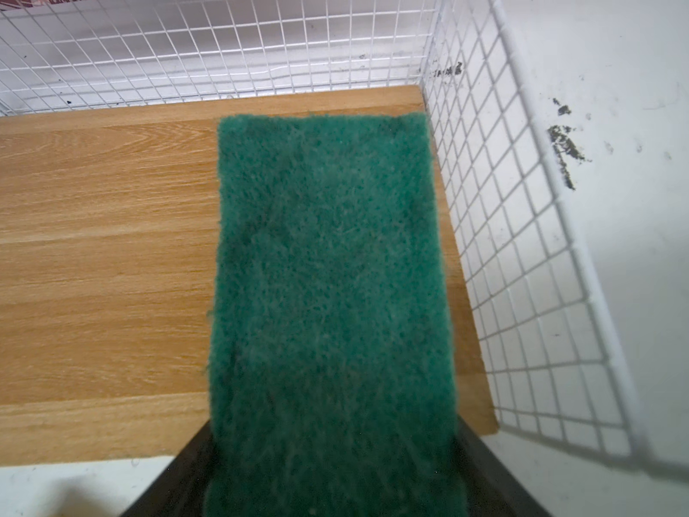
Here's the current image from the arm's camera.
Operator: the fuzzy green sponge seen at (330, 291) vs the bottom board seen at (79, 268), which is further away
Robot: bottom board
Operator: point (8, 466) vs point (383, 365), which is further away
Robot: point (8, 466)
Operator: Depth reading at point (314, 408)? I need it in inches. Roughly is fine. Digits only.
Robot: 3
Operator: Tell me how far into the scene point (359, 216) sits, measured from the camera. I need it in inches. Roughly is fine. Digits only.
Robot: 3
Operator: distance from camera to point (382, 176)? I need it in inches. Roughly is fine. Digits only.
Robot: 4
